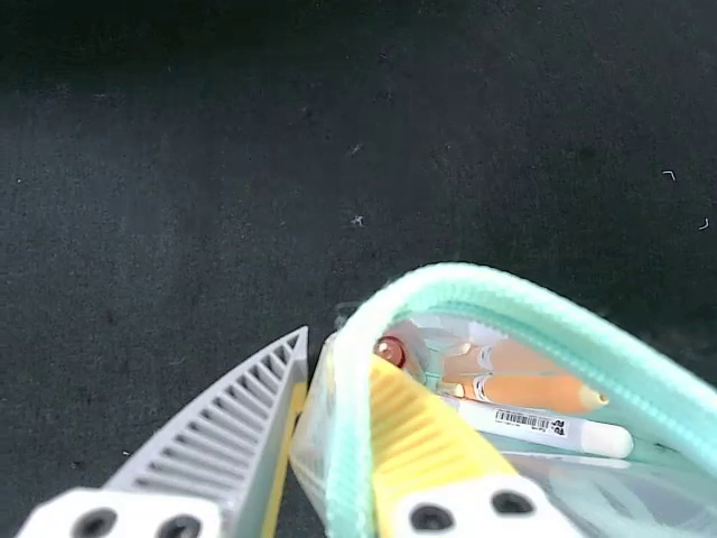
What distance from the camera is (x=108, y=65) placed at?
17.4 cm

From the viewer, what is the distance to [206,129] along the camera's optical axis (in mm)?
176

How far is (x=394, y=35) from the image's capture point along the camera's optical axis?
173 mm

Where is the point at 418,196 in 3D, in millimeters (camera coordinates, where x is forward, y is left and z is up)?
(179, -26, 23)

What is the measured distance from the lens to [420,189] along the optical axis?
179 mm

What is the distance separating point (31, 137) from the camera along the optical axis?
17.7cm

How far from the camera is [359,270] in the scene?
18.2cm

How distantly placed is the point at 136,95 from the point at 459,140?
0.11m

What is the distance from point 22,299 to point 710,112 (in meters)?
0.25

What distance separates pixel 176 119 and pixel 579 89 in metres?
0.14

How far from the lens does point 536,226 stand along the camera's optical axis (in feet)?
0.60

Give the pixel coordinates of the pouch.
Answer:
(504, 300)

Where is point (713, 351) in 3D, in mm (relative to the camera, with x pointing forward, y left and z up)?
(190, -137, -33)

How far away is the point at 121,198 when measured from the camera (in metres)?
0.18

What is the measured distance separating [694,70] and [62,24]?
0.22 m
